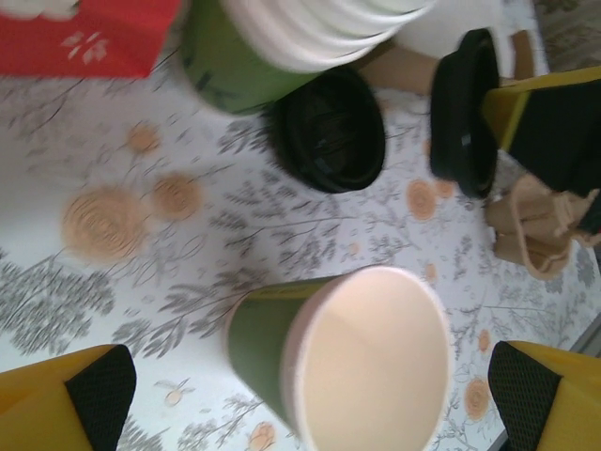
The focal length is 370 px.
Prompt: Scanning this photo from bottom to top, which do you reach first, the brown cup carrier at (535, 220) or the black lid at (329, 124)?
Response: the brown cup carrier

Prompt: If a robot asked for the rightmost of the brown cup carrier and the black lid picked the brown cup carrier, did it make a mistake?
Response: no

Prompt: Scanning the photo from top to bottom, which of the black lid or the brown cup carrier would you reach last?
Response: the brown cup carrier

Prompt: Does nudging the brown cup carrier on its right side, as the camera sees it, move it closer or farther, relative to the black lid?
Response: closer

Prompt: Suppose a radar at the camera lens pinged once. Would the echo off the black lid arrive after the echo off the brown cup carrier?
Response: no

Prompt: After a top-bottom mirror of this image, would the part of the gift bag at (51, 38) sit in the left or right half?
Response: left

